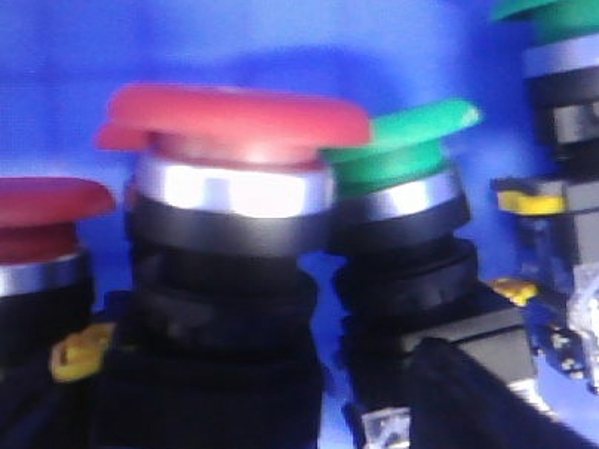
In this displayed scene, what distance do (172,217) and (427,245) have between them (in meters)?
0.054

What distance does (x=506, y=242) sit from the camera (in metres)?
0.164

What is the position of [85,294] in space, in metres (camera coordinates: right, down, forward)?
(-0.040, 0.013, 0.132)

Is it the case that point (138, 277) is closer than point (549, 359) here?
Yes

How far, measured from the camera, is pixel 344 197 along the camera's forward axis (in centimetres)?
13.6

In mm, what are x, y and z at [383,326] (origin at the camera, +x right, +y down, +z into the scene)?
(16, 19, 140)

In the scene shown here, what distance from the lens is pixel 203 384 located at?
10.4 centimetres

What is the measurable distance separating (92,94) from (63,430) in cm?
8.2

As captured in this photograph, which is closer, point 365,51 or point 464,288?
point 464,288

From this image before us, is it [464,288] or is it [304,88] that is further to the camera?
[304,88]

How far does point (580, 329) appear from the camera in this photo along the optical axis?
5.59 inches

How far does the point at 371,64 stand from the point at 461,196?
0.041m

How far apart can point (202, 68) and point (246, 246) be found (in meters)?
0.070

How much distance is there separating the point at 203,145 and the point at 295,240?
0.062ft

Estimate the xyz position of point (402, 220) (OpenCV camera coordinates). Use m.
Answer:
(0.019, -0.001, 0.134)

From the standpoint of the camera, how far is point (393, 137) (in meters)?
0.128

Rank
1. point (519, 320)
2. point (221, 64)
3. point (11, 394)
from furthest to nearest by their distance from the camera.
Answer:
point (221, 64), point (519, 320), point (11, 394)

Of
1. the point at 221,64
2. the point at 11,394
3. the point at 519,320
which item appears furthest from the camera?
the point at 221,64

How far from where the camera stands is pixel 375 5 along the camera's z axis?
0.162 metres

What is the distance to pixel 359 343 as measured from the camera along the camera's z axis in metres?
0.143

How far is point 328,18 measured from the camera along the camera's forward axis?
161mm

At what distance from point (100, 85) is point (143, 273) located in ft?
0.209

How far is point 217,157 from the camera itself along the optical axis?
0.332 feet
